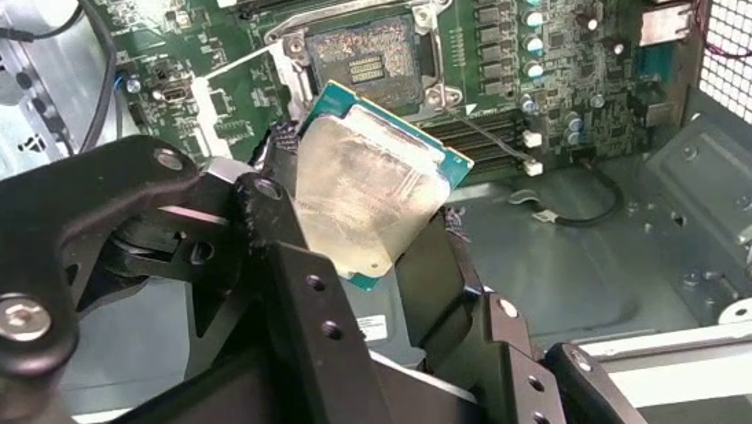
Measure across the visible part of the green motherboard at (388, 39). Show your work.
Physical span ≈ 29.5 cm
Opposite edges: (116, 39), (679, 39)
Span in pixels = 679 − 116 = 563 px
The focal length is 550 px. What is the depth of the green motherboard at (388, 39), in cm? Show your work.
Depth = focal length × physical span ÷ span in pixels = 550 × 29.5 ÷ 563 = 28.8 cm
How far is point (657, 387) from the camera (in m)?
0.236
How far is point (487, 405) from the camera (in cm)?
9.0
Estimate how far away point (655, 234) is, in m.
0.279
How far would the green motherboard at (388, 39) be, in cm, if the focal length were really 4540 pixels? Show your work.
Depth = focal length × physical span ÷ span in pixels = 4540 × 29.5 ÷ 563 = 237.9 cm
